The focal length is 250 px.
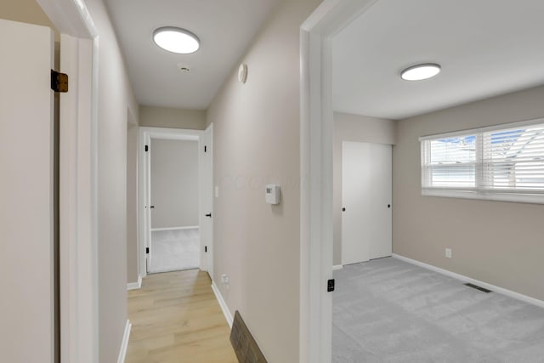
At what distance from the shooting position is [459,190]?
145 inches

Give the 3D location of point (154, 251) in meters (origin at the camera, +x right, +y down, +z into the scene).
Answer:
(-2.32, 1.38, 4.91)

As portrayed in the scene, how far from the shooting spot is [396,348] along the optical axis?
6.96 feet

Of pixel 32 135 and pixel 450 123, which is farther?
pixel 450 123

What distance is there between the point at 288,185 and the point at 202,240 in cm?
289

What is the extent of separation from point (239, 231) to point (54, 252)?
1337 mm

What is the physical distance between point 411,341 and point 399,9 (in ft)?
8.57

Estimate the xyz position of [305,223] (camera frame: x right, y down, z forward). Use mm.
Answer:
(157, 195, 1167)

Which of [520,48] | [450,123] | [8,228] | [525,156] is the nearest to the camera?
[8,228]

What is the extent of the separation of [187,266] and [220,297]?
1443 mm

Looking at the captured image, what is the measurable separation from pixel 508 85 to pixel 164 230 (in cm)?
729

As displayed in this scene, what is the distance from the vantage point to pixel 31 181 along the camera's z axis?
3.24 ft

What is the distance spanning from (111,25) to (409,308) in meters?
3.70

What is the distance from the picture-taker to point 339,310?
2.74 meters

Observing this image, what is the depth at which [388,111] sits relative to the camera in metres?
4.02

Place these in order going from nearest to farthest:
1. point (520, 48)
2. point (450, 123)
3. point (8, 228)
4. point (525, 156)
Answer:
point (8, 228), point (520, 48), point (525, 156), point (450, 123)

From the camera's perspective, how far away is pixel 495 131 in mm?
3258

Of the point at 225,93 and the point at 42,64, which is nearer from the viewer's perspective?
the point at 42,64

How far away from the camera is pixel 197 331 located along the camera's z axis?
7.57 ft

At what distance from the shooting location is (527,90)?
2.93 m

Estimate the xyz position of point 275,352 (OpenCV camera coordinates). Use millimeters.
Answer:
(23, 1029, 1500)

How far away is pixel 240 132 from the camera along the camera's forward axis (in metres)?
2.19

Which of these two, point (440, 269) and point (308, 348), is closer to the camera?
point (308, 348)
